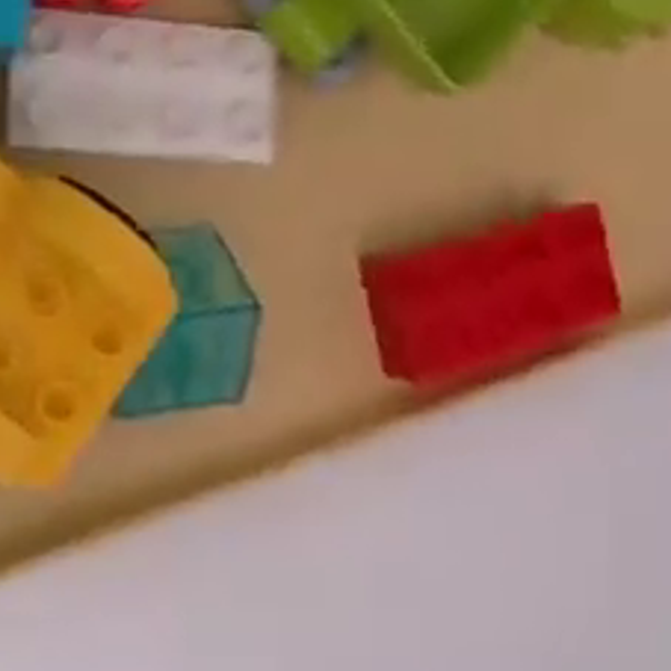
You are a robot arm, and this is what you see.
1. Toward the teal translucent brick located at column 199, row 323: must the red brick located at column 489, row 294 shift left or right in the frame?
left
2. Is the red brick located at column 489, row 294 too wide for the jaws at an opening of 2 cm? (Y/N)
Y
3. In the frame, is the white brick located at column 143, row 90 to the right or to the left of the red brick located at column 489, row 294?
left
